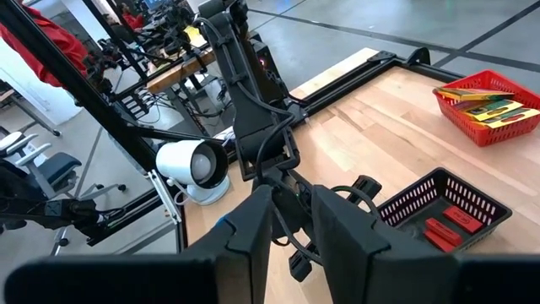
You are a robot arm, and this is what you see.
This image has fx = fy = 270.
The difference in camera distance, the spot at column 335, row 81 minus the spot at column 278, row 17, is -4.219 m.
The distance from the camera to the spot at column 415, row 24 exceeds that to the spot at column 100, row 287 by 2.733 m.
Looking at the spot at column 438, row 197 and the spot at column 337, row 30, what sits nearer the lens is the spot at column 438, row 197.
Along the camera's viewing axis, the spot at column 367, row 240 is 0.064 m out.
